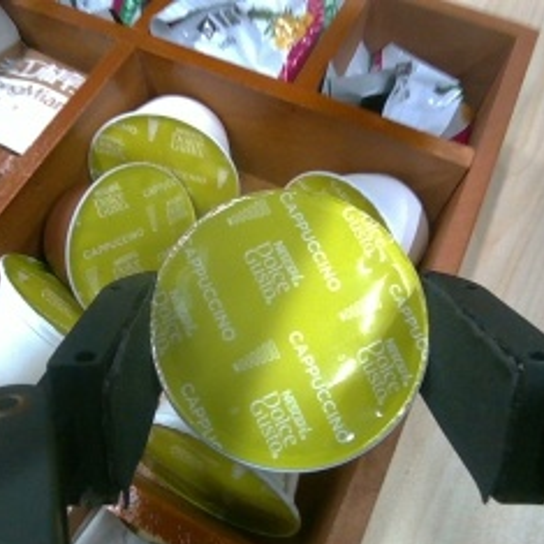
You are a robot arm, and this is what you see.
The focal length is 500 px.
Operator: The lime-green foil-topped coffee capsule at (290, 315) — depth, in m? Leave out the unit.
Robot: 0.084
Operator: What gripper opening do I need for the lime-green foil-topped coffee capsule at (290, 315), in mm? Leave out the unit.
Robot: 47
